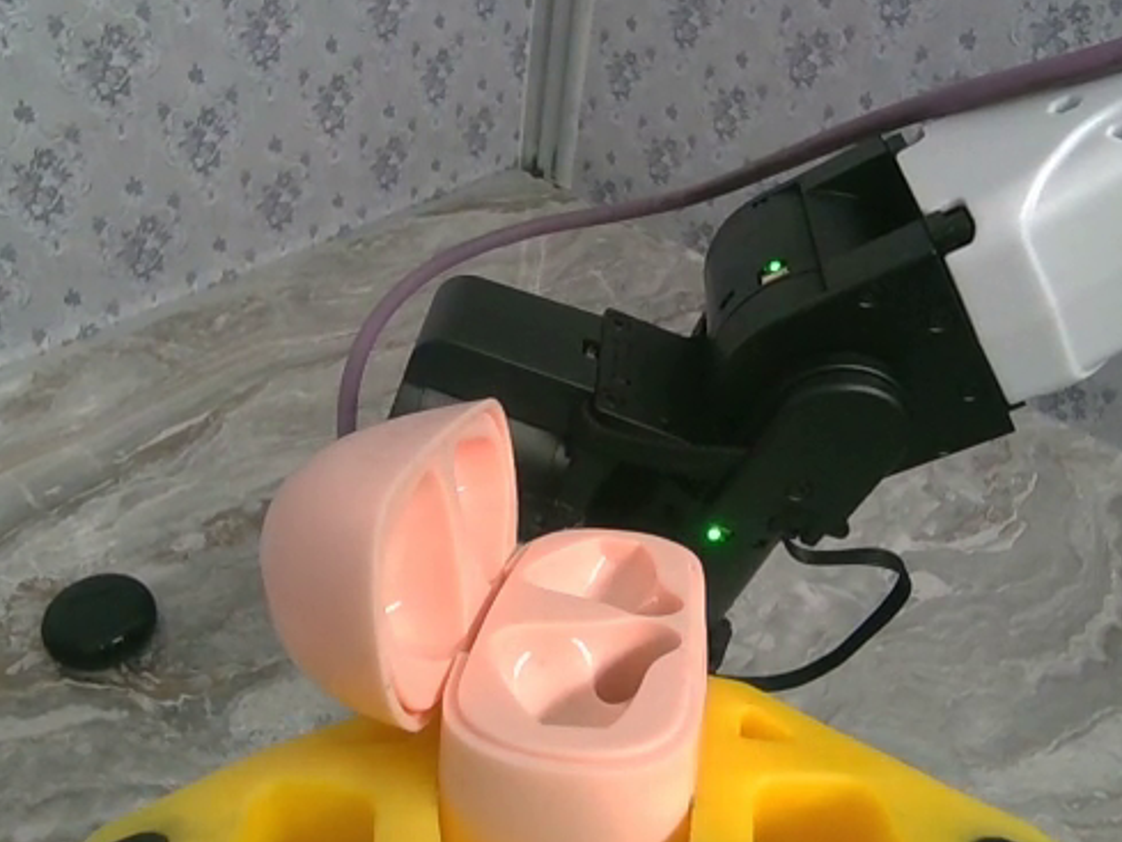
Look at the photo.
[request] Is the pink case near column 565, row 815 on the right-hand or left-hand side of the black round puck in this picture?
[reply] right
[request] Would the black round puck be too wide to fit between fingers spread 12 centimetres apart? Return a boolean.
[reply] false
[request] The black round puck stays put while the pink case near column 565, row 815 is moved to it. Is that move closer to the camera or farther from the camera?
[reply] farther
